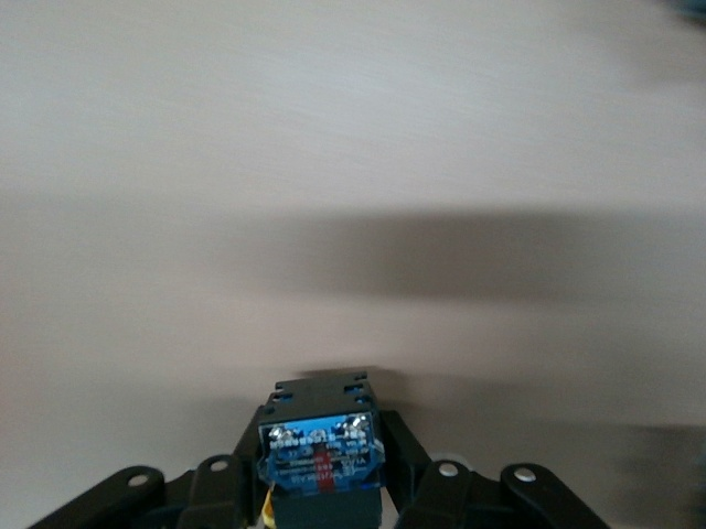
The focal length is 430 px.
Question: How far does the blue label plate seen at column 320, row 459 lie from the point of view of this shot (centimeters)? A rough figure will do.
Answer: About 13 centimeters from the camera.

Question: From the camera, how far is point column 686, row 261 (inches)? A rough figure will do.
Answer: About 6 inches from the camera.

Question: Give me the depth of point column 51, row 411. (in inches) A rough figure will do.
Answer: About 8 inches from the camera.

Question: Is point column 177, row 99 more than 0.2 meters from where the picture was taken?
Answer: no

